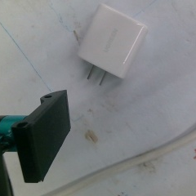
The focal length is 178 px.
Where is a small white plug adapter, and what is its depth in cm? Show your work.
Pixel: (113, 39)
Edges: (98, 67), (125, 14)
Apparent size = √((125 − 98)² + (67 − 14)²) = 59 px
True size ≈ 4.8 cm
Distance = focal length × true size / apparent size = 178 × 4.8 / 59 = 14.5 cm
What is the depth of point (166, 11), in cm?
16.6
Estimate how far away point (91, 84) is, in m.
0.181
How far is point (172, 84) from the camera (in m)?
0.176
